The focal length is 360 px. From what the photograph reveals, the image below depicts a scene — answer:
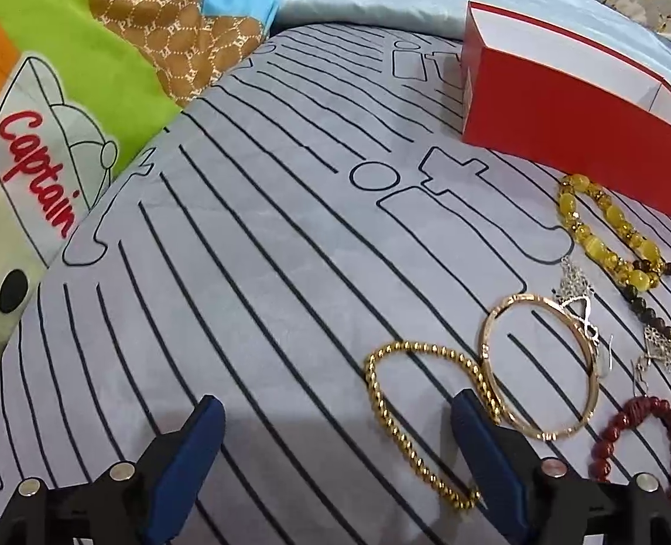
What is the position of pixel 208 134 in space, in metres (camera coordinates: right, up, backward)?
(-0.081, 0.089, -0.209)

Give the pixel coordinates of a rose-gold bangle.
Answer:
(487,353)

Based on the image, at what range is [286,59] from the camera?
0.942 feet

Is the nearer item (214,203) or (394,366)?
(394,366)

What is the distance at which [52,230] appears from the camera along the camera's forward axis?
16.4 centimetres

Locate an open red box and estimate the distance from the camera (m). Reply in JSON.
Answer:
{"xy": [586, 148], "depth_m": 0.170}

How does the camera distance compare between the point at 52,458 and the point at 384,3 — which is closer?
the point at 52,458

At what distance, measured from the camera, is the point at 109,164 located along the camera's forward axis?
0.20 meters

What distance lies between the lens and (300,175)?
18.2 centimetres

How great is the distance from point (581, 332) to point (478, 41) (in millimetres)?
167

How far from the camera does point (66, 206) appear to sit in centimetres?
17.2

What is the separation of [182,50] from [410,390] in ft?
1.28

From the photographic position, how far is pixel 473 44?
0.19m

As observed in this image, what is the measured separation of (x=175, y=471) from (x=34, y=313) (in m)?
0.14

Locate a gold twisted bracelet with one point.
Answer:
[382, 414]

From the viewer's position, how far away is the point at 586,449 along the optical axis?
101 mm

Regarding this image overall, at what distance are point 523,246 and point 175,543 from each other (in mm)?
190

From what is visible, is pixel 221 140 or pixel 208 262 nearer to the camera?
pixel 208 262

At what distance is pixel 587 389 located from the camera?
4.52 inches

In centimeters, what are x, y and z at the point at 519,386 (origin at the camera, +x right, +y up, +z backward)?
(6.9, -4.2, -11.8)
